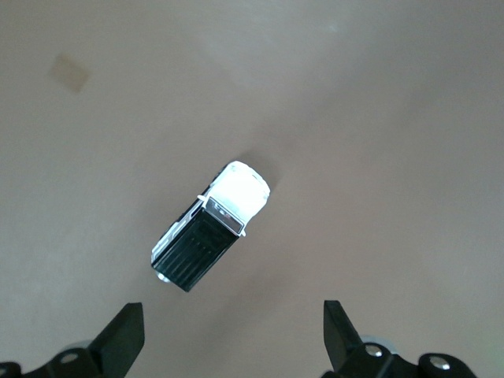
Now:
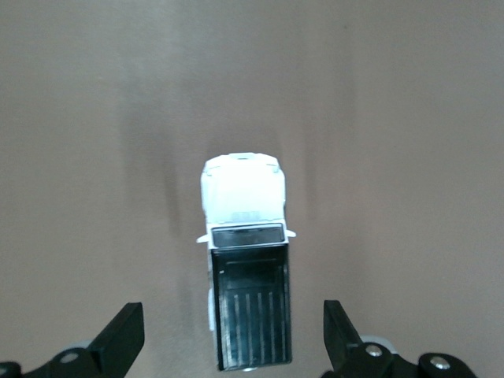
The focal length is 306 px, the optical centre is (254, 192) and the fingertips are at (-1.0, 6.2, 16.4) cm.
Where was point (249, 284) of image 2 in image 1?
[204, 239]
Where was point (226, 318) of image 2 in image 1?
[178, 244]
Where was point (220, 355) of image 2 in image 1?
[158, 258]
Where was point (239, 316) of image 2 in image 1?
[186, 249]
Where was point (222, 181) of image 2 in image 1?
[235, 178]
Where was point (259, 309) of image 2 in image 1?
[197, 253]
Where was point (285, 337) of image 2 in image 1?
[196, 277]
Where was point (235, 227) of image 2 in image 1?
[221, 206]
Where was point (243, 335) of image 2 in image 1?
[178, 259]
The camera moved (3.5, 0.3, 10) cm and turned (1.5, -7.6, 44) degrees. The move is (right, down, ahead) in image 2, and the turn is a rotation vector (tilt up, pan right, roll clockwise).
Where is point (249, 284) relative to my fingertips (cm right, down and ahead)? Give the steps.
Same point in image 1: (204, 239)
Lens distortion: small
Without the rotation = (204, 239) rotated by (-1.5, 7.6, -44) degrees = (290, 253)
Disparity in x = 290 − 249 = 41 px
Pixels from centre = 290 − 254 = 36 px
Depth = (focal length × move right − pixels from centre × move ahead) ÷ disparity = (306 × 3.5 − 36 × 10) ÷ 41 = (1071 − 360) ÷ 41 = 711 ÷ 41 = 17.3 cm
Right of the camera = (x − centre x) × depth ÷ focal length = (249 − 254) × 17.3 ÷ 306 = -0.3 cm
Down from the camera = (y − centre y) × depth ÷ focal length = (284 − 192) × 17.3 ÷ 306 = 5.2 cm
From the fingertips = (right, down, depth) − fingertips = (-0.3, 5.2, 17.3) − (-1.0, 6.2, 16.4) = (0.7, -1.0, 0.9) cm
If I closed now, would that point be between the fingertips? maybe
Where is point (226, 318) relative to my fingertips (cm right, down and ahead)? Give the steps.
Same point in image 1: (178, 244)
Lens distortion: small
Without the rotation = (178, 244) rotated by (-1.5, 7.6, -44) degrees = (275, 274)
Disparity in x = 275 − 226 = 49 px
Pixels from centre = 275 − 254 = 21 px
Depth = (focal length × move right − pixels from centre × move ahead) ÷ disparity = (306 × 3.5 − 21 × 10) ÷ 49 = (1071 − 210) ÷ 49 = 861 ÷ 49 = 17.6 cm
Right of the camera = (x − centre x) × depth ÷ focal length = (226 − 254) × 17.6 ÷ 306 = -1.6 cm
Down from the camera = (y − centre y) × depth ÷ focal length = (318 − 192) × 17.6 ÷ 306 = 7.2 cm
From the fingertips = (right, down, depth) − fingertips = (-1.6, 7.2, 17.6) − (-1.0, 6.2, 16.4) = (-0.6, 1.0, 1.2) cm
If I closed now, would that point be between the fingertips? maybe
